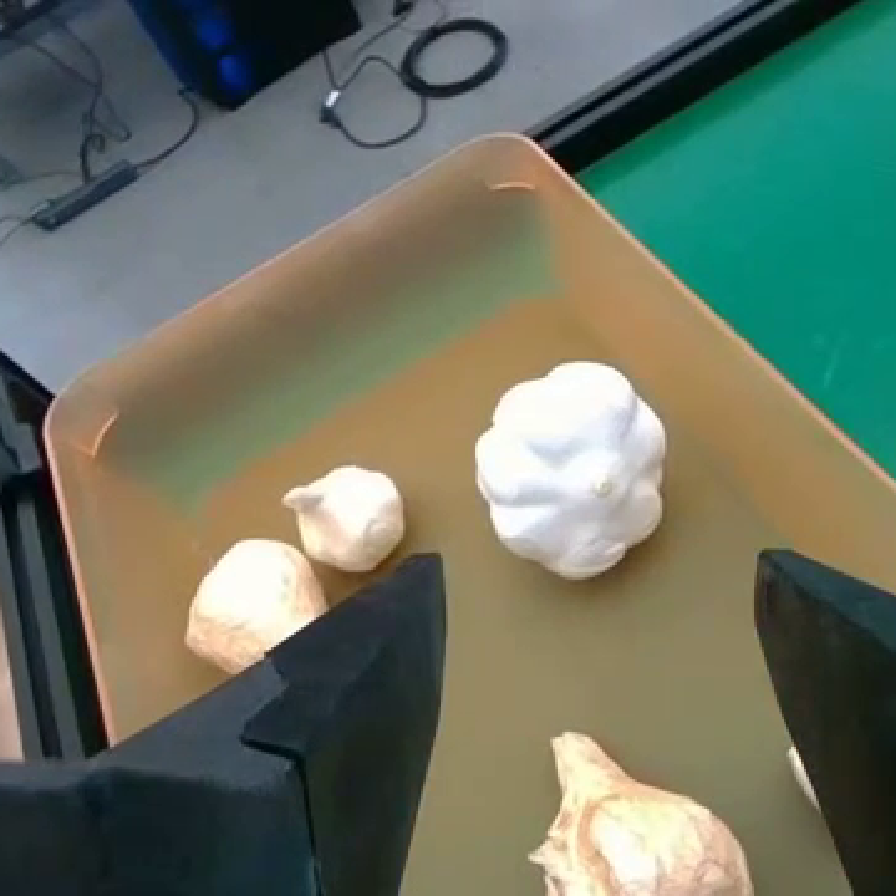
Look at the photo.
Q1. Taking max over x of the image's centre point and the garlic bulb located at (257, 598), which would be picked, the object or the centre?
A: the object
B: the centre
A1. B

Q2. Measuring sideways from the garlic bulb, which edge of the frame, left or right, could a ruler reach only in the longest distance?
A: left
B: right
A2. B

